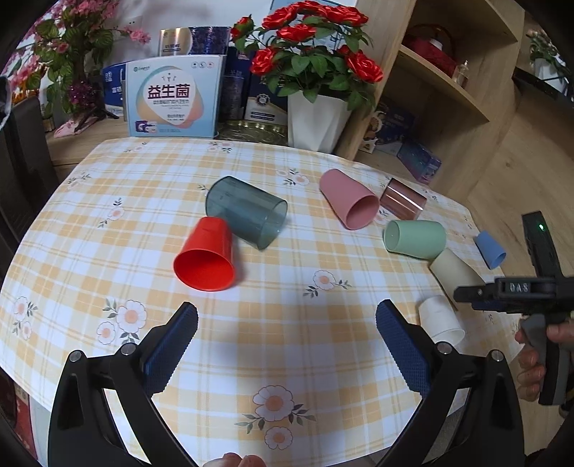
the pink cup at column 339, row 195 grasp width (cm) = 6.6
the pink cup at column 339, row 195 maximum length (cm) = 11.9
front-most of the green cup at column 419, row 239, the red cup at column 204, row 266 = red cup
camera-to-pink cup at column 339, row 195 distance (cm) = 34.7
